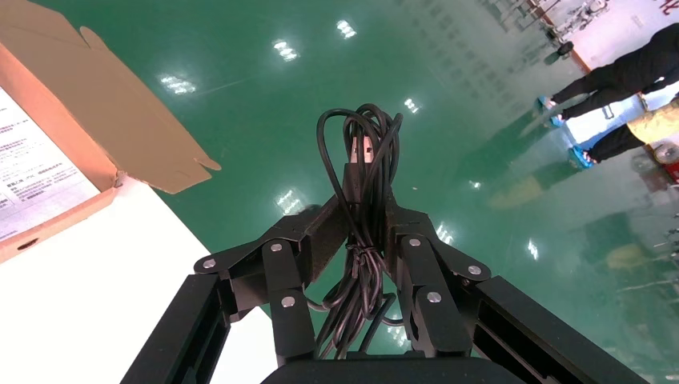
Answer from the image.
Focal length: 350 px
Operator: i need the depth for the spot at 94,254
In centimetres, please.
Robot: Approx. 37.9 centimetres.
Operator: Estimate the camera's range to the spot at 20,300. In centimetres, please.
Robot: Approx. 32.8 centimetres.
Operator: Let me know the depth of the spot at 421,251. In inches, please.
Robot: Approx. 4.1 inches.
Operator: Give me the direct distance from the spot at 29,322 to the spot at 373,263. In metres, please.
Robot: Approx. 0.369 metres.
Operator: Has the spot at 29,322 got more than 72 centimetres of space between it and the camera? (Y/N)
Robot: N.
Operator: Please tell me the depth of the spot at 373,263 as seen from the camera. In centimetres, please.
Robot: Approx. 13.9 centimetres.
